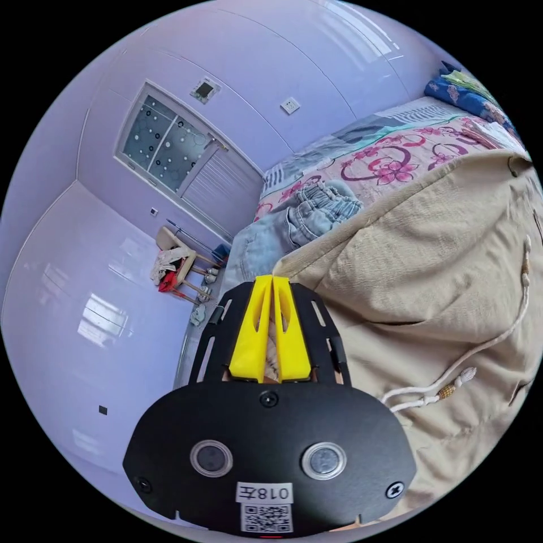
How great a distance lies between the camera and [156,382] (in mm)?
1571

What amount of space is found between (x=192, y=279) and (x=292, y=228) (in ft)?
8.299

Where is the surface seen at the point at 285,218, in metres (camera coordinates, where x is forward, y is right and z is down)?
(0.390, 0.033, -0.146)

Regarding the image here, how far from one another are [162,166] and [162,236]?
3.471 feet

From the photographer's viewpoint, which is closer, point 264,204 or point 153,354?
point 264,204

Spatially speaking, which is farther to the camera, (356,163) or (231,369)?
(356,163)

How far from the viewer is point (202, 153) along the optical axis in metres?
1.212

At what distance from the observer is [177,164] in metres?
1.292

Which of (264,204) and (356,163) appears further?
(264,204)

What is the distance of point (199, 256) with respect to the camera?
224.5 cm

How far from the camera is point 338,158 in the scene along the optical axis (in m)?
0.655

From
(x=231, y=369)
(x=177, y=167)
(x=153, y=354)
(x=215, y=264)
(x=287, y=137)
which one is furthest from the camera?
(x=215, y=264)

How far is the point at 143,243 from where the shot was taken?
1981mm

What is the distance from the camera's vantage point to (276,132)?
41.19 inches

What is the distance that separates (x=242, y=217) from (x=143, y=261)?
5.464ft

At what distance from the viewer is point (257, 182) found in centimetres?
147.7

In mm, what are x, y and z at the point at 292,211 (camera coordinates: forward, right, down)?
(382, 48, -162)

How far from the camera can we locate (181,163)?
1.286 m

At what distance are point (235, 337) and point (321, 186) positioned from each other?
0.399m

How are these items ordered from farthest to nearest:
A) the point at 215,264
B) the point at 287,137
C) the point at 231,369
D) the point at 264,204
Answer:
the point at 215,264
the point at 287,137
the point at 264,204
the point at 231,369

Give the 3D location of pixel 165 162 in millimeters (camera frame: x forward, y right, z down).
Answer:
(1240, -1192, -1258)

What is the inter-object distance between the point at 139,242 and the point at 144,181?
1.005m

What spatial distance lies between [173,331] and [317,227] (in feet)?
8.405
